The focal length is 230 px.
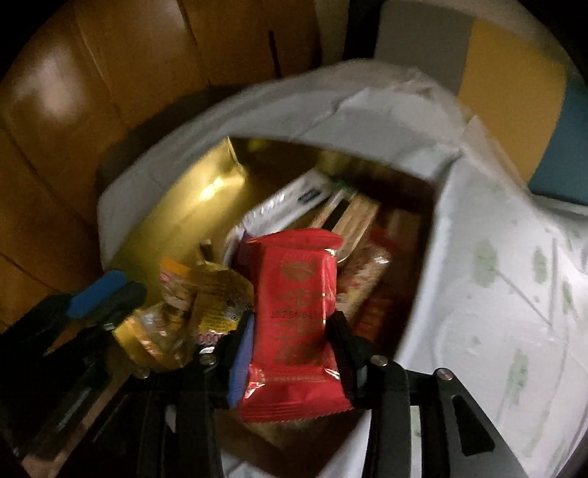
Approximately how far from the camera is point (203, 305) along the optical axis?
0.159m

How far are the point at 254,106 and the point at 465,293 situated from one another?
0.506 m

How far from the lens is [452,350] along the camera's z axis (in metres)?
0.156

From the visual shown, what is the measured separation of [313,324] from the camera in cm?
11.1

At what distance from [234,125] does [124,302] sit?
391 millimetres

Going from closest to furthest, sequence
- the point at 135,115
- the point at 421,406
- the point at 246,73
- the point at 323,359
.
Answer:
the point at 421,406, the point at 323,359, the point at 135,115, the point at 246,73

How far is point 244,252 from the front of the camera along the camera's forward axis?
19.7 centimetres

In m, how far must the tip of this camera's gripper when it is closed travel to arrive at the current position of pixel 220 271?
0.077

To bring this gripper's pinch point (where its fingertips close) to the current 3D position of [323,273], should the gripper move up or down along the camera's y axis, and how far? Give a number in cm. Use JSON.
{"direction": "up", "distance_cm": 2.8}

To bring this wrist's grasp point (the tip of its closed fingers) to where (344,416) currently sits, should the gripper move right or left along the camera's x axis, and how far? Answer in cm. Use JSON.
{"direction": "right", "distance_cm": 3.5}

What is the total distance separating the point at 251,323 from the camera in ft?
0.359

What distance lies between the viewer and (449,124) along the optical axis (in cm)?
40.0

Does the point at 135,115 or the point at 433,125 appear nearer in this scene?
the point at 433,125

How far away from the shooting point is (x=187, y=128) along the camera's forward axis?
1.429 ft

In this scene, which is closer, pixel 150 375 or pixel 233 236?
pixel 150 375

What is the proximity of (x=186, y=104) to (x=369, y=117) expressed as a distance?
663mm

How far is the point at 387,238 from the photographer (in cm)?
19.1

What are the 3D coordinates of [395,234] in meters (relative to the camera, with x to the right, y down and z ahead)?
(0.096, -0.020, 0.193)

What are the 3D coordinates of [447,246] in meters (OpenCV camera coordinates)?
(0.169, -0.011, 0.202)

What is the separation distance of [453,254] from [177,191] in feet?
1.077

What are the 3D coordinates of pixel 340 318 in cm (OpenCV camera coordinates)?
(2.5, 3.2, 11.1)

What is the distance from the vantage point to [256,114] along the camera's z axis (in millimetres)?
383

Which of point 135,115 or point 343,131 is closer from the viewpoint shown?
point 343,131

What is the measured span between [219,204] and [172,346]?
18.3cm

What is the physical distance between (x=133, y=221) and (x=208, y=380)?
0.343m

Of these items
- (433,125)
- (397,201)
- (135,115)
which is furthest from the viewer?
(135,115)

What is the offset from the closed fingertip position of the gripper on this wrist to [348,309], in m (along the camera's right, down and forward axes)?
(0.039, 0.000, 0.024)
